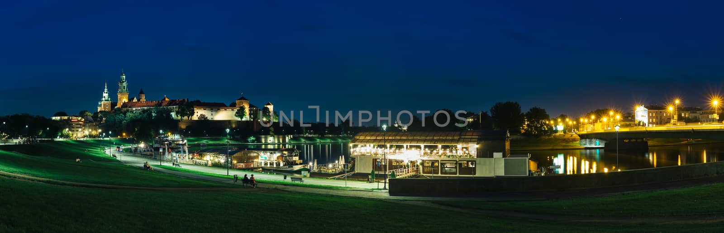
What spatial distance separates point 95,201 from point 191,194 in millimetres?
6500

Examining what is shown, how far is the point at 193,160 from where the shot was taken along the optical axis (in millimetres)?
77562

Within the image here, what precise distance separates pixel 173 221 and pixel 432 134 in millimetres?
43971

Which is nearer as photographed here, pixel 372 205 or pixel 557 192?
pixel 372 205

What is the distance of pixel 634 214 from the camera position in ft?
73.0

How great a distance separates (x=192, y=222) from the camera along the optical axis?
631 inches

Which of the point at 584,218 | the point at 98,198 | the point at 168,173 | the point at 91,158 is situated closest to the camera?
the point at 98,198

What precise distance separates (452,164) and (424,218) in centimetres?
3070

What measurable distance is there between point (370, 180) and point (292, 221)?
27.5 metres

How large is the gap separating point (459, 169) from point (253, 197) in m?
30.4

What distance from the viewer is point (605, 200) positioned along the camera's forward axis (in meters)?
26.9

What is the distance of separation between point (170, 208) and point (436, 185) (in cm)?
2180

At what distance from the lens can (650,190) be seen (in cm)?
3241

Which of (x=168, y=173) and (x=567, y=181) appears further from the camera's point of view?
(x=168, y=173)

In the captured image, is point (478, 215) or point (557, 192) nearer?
point (478, 215)

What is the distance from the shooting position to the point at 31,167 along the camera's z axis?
33.1 metres

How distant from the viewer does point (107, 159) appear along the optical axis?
2746 inches

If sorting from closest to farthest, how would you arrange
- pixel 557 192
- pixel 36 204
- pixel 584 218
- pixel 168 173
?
pixel 36 204, pixel 584 218, pixel 557 192, pixel 168 173

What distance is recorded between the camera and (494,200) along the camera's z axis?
31719mm

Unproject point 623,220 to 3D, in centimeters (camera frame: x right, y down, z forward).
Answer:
(1209, 479, 2108)

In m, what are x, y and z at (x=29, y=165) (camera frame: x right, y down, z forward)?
(-24.98, 3.71, 34.25)

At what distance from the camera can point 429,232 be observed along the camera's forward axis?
17547 millimetres

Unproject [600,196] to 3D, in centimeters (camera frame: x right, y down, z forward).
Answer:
(1633, 545, 3117)
